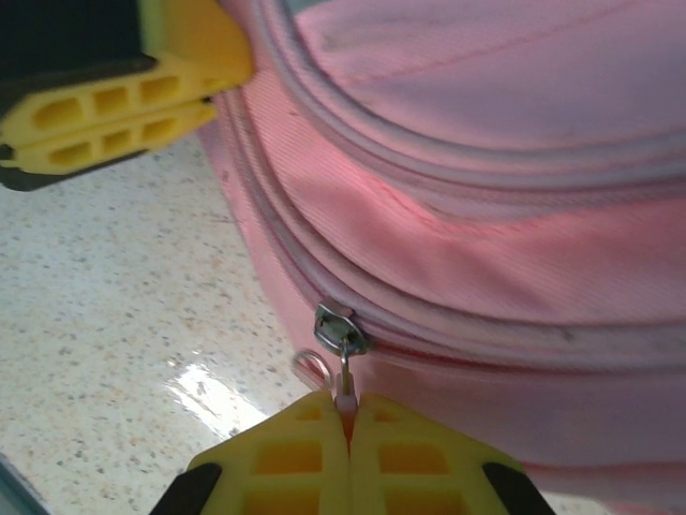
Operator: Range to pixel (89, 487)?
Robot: 22.6 centimeters, roughly.
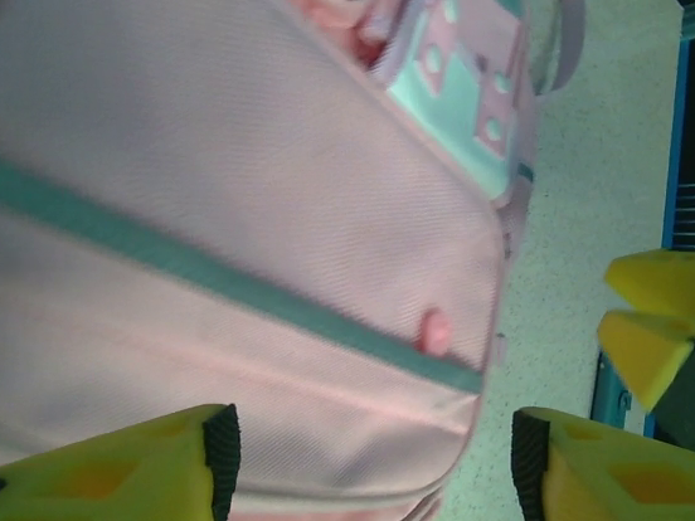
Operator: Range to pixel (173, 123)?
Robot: 14.0 centimeters, roughly.
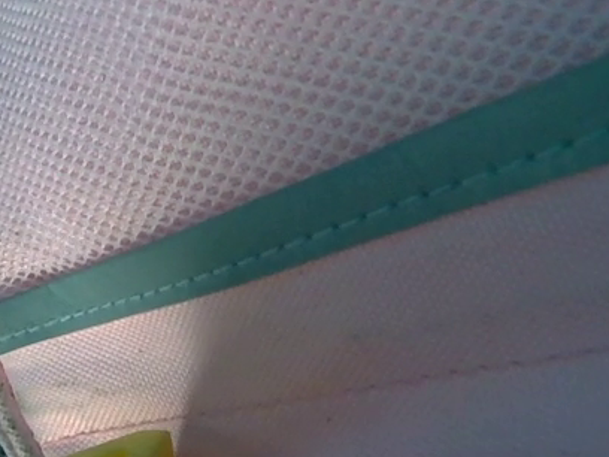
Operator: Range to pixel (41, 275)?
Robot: 10.4 centimeters, roughly.
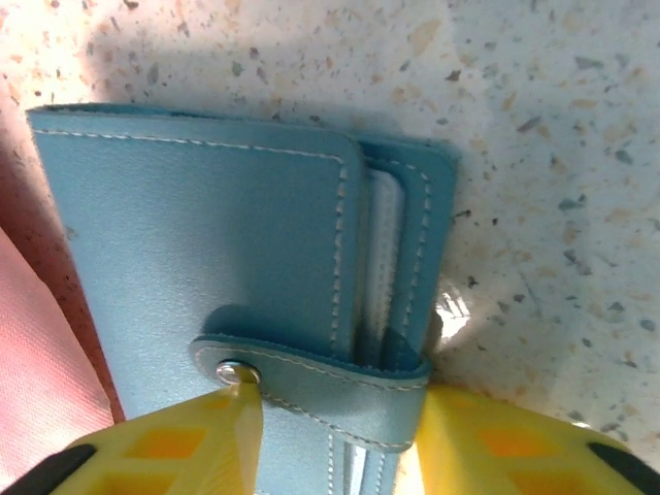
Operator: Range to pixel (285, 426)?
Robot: 9.6 centimeters, roughly.
